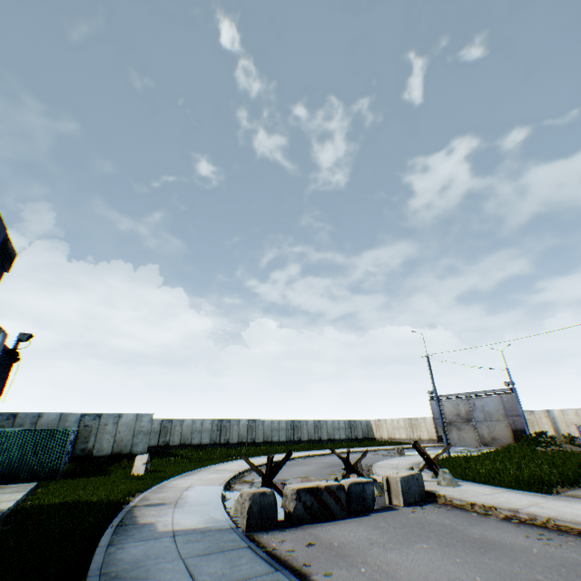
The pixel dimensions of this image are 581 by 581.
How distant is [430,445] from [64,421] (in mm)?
39328

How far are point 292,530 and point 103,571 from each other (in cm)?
437

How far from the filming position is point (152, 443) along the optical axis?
1303 inches

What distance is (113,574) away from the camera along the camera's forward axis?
4.94 m

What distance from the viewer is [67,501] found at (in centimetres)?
975

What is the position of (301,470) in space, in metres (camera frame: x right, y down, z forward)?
(0.71, 11.26, 18.16)

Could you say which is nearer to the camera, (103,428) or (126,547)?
(126,547)

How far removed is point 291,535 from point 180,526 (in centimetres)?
284

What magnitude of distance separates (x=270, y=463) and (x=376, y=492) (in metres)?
4.57

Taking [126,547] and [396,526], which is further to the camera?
[396,526]

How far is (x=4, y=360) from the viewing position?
10.2 metres

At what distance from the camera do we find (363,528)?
7.61m

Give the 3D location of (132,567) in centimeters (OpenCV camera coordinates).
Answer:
(-280, 492, 516)

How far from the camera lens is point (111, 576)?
4.88 m

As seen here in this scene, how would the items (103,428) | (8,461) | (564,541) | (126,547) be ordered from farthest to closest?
(103,428)
(8,461)
(564,541)
(126,547)

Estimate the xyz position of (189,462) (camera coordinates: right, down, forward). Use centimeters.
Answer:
(-744, 1264, 2134)

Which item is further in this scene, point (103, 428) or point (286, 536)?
point (103, 428)

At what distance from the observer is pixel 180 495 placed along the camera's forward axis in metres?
10.8

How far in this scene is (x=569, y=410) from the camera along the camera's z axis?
29031mm

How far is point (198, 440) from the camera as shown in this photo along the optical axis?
35531mm

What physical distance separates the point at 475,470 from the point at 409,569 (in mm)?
11103

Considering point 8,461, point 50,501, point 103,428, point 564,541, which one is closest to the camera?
point 564,541

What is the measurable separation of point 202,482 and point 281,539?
8027 mm
